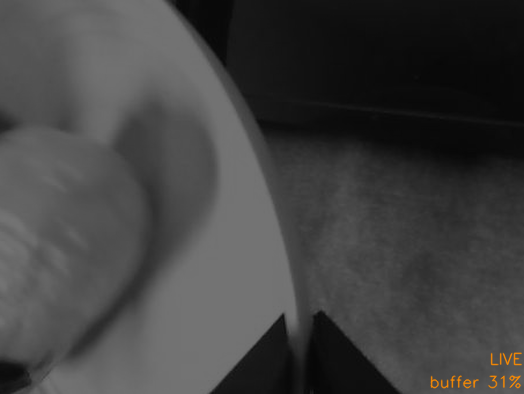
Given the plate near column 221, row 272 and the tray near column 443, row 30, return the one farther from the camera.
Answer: The tray
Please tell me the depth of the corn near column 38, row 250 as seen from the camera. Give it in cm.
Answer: 12.9 cm
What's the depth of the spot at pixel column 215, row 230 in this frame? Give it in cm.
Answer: 13.3 cm
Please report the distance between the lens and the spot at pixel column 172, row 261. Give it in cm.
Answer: 14.5 cm
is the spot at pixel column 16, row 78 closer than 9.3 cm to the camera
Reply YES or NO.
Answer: NO
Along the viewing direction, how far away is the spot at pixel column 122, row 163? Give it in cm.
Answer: 14.5 cm
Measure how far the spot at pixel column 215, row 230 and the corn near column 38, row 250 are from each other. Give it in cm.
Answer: 4.2 cm
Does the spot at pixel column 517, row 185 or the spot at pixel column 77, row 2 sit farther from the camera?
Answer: The spot at pixel column 517, row 185
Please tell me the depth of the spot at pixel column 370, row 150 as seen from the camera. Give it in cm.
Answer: 20.2 cm
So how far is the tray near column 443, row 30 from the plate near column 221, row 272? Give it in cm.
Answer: 11.7 cm
